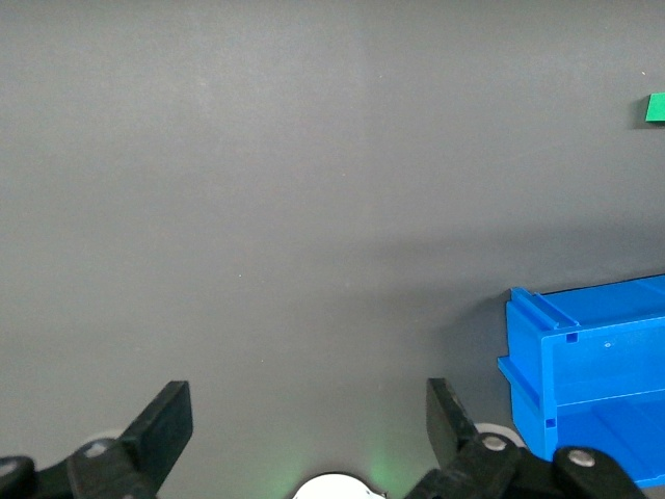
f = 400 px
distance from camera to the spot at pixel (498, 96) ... 53.3 cm
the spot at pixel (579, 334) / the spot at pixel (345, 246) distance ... 31.3 cm
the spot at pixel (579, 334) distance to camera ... 46.1 cm
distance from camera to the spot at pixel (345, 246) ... 58.9 cm
